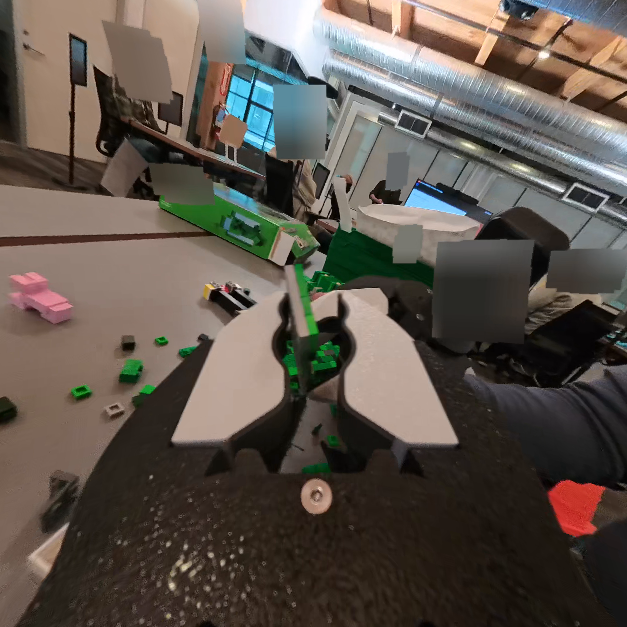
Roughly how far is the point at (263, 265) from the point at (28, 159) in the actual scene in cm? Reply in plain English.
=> The distance from the point at (263, 265) to the point at (28, 159) is 363.7cm.
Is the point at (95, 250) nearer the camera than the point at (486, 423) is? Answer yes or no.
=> no
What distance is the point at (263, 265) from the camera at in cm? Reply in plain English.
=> The point at (263, 265) is at a depth of 52.2cm.
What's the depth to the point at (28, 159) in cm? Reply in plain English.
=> Relative to the camera, the point at (28, 159) sits at a depth of 255.5cm.
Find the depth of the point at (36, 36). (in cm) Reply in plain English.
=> Along the camera's viewing axis, the point at (36, 36) is 250.4cm out.
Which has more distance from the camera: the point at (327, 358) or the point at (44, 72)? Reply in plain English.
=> Between the point at (44, 72) and the point at (327, 358), the one lying at greater depth is the point at (44, 72).
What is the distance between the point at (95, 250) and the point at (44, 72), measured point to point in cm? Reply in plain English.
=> The point at (95, 250) and the point at (44, 72) are 413.4cm apart.
